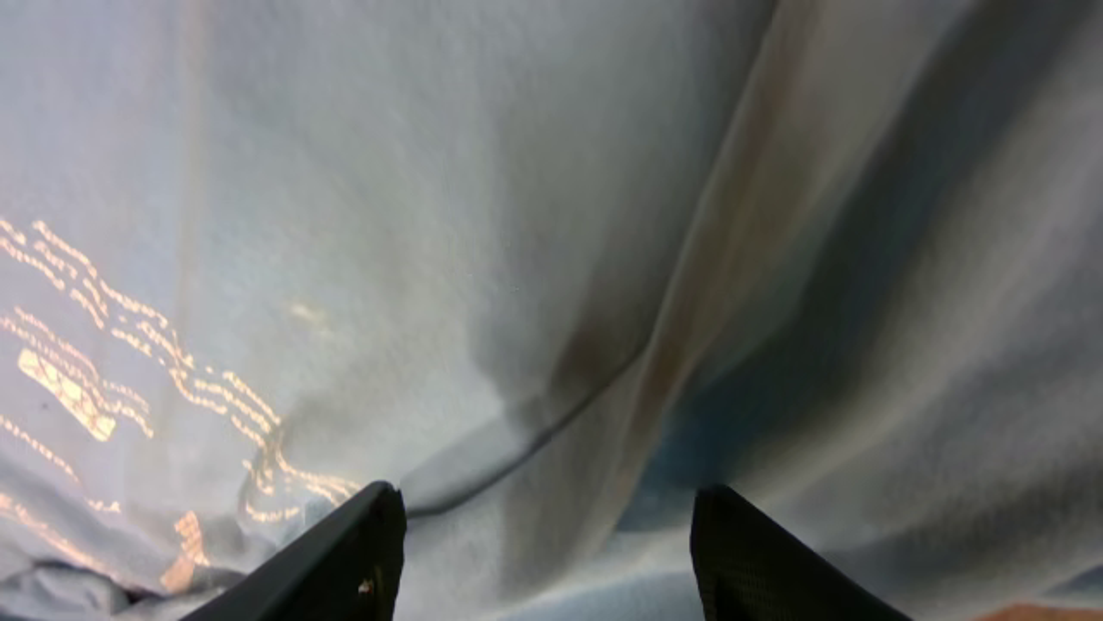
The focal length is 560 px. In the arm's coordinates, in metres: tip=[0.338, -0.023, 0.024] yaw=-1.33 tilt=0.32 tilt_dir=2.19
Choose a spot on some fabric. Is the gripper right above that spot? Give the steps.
Fabric: at (554, 259)
Where the gripper would land: (590, 396)
Offset right in the image ~ -0.009 m
Offset up in the image ~ 0.031 m
Image right, in the arm's axes = (cos(yaw), sin(yaw)) = (cos(-1.33), sin(-1.33)) = (0.238, -0.971)
Image up, in the arm's axes = (-sin(yaw), cos(yaw)) = (0.971, 0.238)
Move = offset right * image right + offset up * image up = -0.009 * (0.238, -0.971) + 0.031 * (0.971, 0.238) = (0.028, 0.016) m
Goal = tip + move = (0.338, -0.023) + (0.028, 0.016) = (0.366, -0.007) m
Distance to move = sqrt(0.028**2 + 0.016**2) = 0.032 m
Lined up (within 0.02 m)? 0.032 >= 0.02, so no
